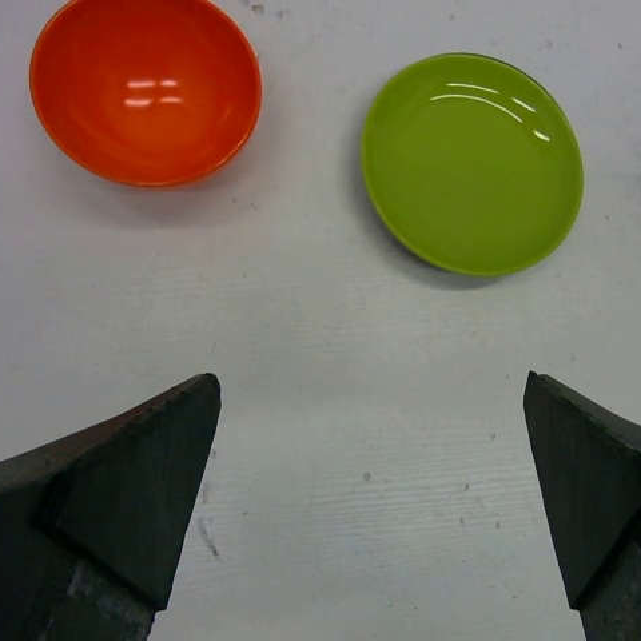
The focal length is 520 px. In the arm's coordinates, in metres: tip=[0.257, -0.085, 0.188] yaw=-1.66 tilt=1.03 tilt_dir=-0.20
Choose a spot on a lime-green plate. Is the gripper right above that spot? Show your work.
Lime-green plate: pixel (474, 160)
Spot straight below the gripper: (325, 413)
Offset right in the image ≈ 0.093 m
Offset up in the image ≈ 0.165 m
Image right, in the arm's axes = (cos(yaw), sin(yaw)) = (cos(-1.66), sin(-1.66)) = (-0.089, -0.996)
Image up, in the arm's axes = (-sin(yaw), cos(yaw)) = (0.996, -0.089)
Move = offset right × image right + offset up × image up = 0.093 × (-0.089, -0.996) + 0.165 × (0.996, -0.089) = (0.156, -0.107) m
Goal = tip + move = (0.257, -0.085) + (0.156, -0.107) = (0.413, -0.192) m
Distance to move = √(0.156² + (-0.107)²) = 0.189 m
Lined up (within 0.02 m)? 0.189 ≥ 0.02, so no
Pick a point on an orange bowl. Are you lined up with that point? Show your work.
Orange bowl: pixel (144, 87)
Spot straight below the gripper: (325, 413)
Offset right in the image ≈ -0.110 m
Offset up in the image ≈ 0.181 m
Image right, in the arm's axes = (cos(yaw), sin(yaw)) = (cos(-1.66), sin(-1.66)) = (-0.089, -0.996)
Image up, in the arm's axes = (-sin(yaw), cos(yaw)) = (0.996, -0.089)
Move = offset right × image right + offset up × image up = -0.110 × (-0.089, -0.996) + 0.181 × (0.996, -0.089) = (0.190, 0.093) m
Goal = tip + move = (0.257, -0.085) + (0.190, 0.093) = (0.447, 0.008) m
Distance to move = √(0.190² + 0.093²) = 0.212 m
Lined up (within 0.02 m)? 0.212 ≥ 0.02, so no
